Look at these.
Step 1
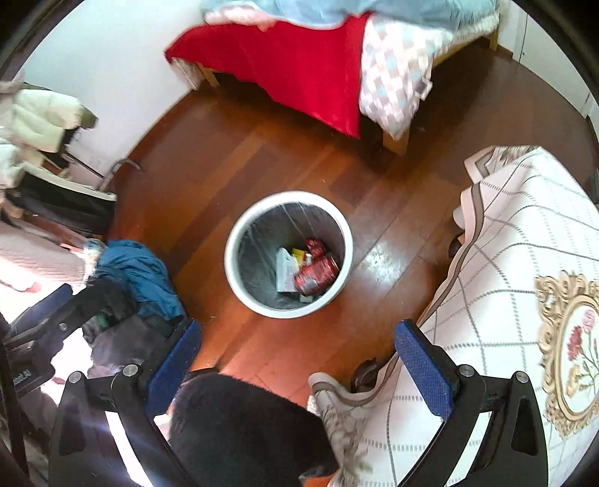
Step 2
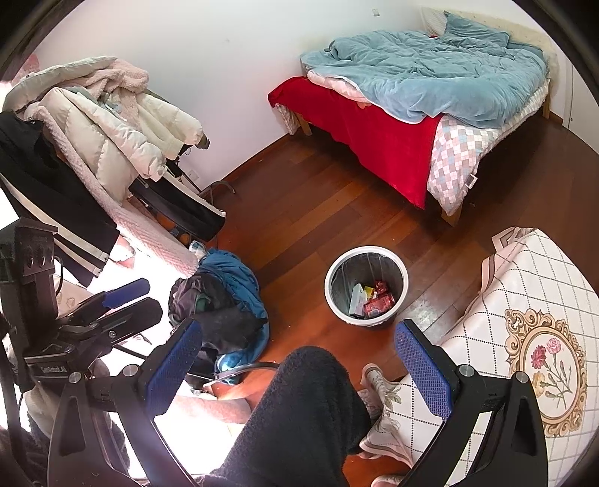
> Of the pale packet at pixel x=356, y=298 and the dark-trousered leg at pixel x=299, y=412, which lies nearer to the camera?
the dark-trousered leg
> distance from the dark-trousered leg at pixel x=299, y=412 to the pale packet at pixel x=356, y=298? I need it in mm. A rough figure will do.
523 mm
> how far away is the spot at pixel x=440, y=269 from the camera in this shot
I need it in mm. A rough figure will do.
817 mm
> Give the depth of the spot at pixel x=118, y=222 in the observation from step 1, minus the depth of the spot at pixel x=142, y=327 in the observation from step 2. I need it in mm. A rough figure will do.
962 mm
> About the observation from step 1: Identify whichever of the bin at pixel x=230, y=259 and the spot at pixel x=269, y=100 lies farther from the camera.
the spot at pixel x=269, y=100
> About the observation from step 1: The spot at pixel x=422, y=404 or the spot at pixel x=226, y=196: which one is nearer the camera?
the spot at pixel x=422, y=404
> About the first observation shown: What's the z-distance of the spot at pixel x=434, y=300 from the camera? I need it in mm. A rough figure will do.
338 mm
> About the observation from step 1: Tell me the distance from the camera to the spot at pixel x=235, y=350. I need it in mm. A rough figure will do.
675 mm
